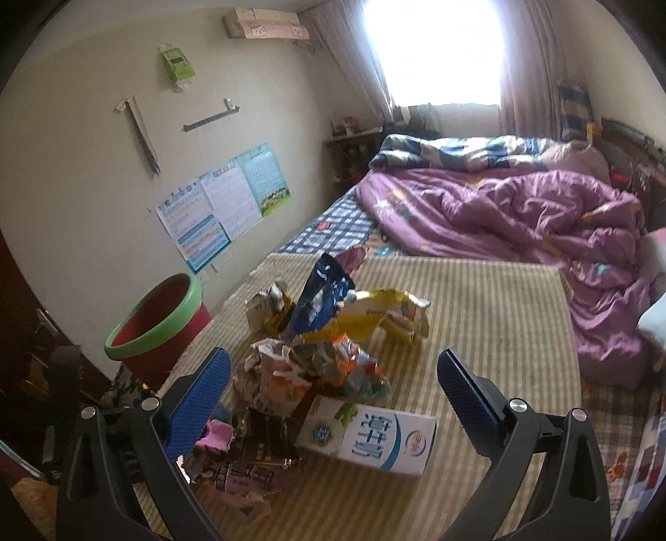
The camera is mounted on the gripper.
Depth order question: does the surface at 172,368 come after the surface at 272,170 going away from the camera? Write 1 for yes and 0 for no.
0
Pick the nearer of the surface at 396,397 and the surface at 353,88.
The surface at 396,397.
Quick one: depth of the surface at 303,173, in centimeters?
Roughly 237.4 centimetres.
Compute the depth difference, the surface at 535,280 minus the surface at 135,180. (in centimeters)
Roughly -85.5 centimetres.
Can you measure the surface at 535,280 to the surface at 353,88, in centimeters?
Roughly 292.1 centimetres.
